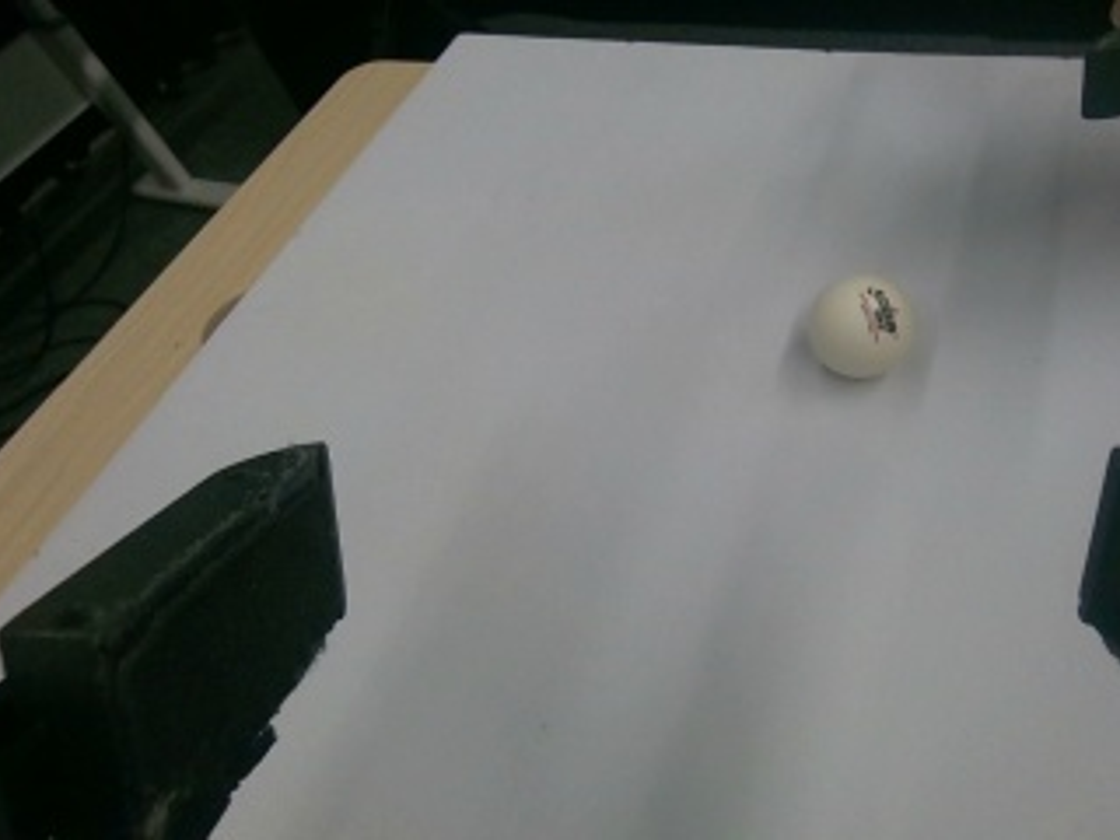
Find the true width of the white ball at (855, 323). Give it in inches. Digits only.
1.5
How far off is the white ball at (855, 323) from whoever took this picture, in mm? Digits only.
277
